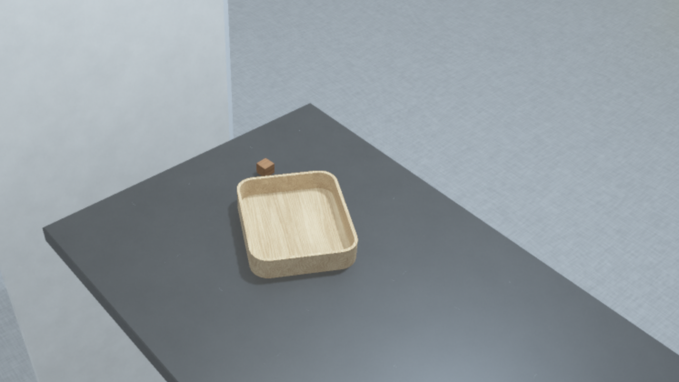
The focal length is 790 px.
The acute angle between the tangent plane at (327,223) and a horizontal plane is 0°.
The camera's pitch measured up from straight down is 50°.
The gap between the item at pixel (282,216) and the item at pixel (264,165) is 3.5 cm.
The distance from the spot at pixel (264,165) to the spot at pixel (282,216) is 10.3 cm.
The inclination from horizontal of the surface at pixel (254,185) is 90°.
